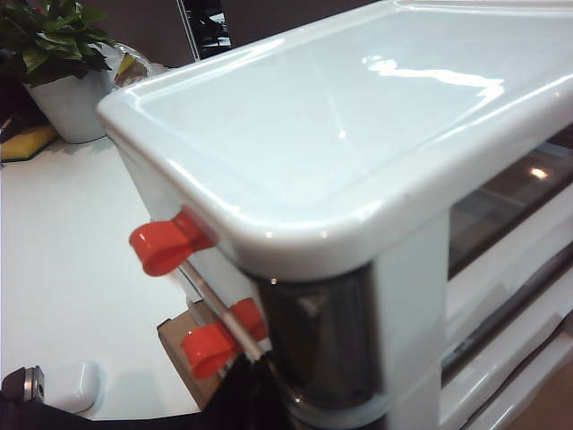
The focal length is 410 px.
**on the wrist cam picture how far up or down is the earphone case near x=72, y=386 from where the fingers aim
Tell me briefly.**
That's 20.9 centimetres down, gripper frame.

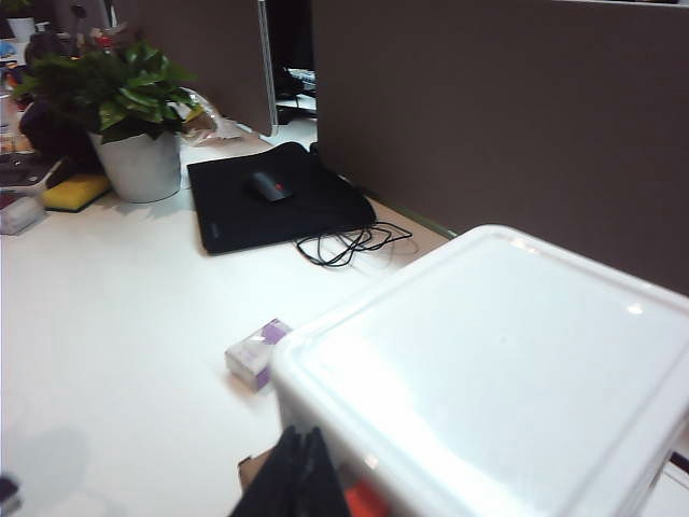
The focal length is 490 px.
**on the wrist cam picture how far up or down is the red handle near x=362, y=500 from where the fingers aim
Tell me briefly.**
That's 8.5 centimetres down, gripper frame.

